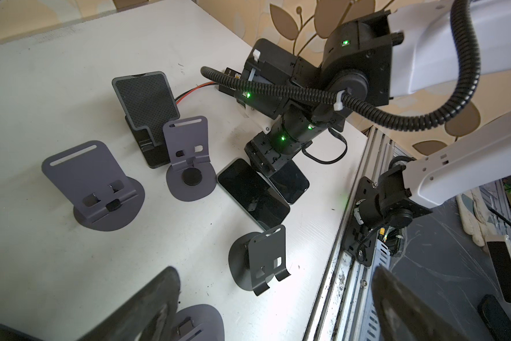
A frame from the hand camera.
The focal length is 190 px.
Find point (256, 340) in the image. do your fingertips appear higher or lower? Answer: In the image, the fingertips appear higher than point (256, 340).
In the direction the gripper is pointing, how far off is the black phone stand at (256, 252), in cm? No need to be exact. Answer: The approach depth from the fingertips to the black phone stand at (256, 252) is about 12 cm.
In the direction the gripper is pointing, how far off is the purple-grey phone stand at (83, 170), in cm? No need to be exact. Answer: The approach depth from the fingertips to the purple-grey phone stand at (83, 170) is about 13 cm.
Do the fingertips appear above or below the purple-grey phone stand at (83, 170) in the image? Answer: The fingertips appear below the purple-grey phone stand at (83, 170) in the image.
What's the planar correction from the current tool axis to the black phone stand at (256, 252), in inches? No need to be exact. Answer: The sideways and vertical offset from the gripper's axis to the black phone stand at (256, 252) is 1 in left and 5 in down.
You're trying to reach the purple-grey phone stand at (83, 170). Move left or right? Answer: In this image, the purple-grey phone stand at (83, 170) sits on the gripper's left.
